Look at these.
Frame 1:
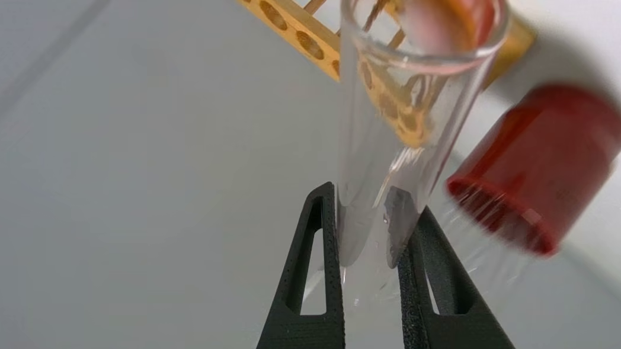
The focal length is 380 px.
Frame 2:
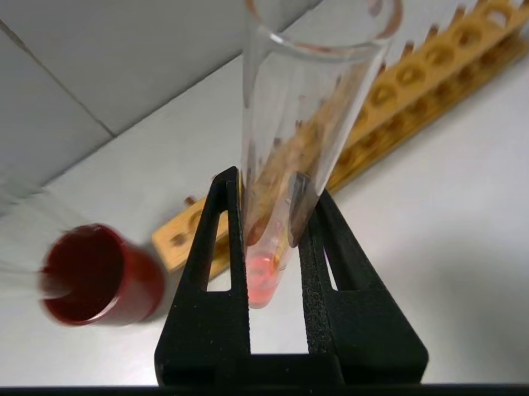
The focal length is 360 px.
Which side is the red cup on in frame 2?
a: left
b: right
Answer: a
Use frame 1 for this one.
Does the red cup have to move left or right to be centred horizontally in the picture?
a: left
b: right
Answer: a
